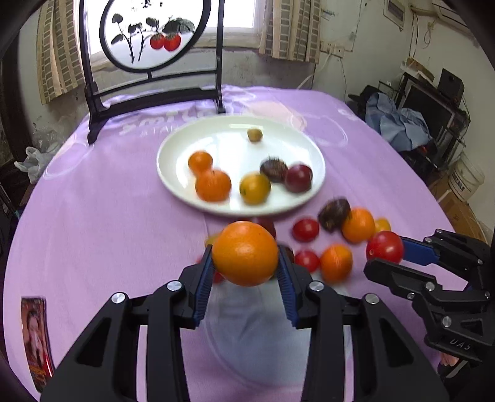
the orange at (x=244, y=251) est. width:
3.7 cm
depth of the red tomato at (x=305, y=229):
20.5 cm
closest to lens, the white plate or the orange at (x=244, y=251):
the orange
